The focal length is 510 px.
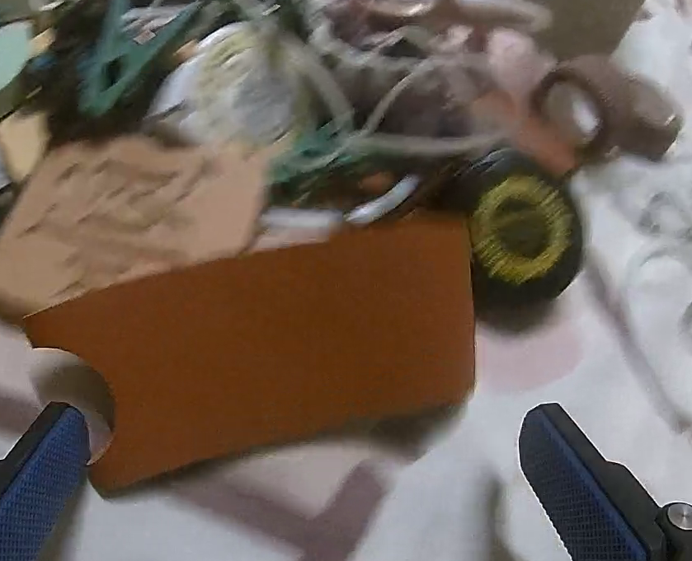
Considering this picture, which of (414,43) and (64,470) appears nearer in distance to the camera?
(64,470)

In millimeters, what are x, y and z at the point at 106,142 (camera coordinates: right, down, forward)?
(-74, -43, 141)

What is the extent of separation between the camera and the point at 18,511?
67 mm

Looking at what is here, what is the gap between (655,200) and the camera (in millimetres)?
197

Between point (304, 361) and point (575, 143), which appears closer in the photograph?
point (304, 361)

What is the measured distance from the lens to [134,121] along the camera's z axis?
0.466ft

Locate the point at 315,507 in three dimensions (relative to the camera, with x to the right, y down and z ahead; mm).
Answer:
(-7, 55, 114)

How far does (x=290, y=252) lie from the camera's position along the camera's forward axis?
10.5cm

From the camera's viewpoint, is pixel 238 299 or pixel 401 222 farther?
pixel 401 222

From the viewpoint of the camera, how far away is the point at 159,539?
0.102 metres

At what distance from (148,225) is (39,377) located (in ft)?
0.168

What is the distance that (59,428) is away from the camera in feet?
0.288

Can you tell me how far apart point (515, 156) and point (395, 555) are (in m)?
0.119

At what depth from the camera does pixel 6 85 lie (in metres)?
0.136

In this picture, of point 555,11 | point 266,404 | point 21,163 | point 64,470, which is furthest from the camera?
point 555,11

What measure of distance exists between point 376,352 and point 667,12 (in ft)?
1.372

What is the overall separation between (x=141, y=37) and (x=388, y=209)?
97mm

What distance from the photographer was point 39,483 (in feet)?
0.252

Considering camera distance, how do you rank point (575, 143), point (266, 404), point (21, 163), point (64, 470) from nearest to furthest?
point (64, 470) → point (266, 404) → point (21, 163) → point (575, 143)

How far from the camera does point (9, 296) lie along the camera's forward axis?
0.377 feet

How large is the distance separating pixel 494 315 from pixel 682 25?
0.366 metres

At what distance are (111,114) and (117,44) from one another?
23 millimetres

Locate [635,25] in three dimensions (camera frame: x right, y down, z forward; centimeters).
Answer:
(21.6, -18.2, 29.5)
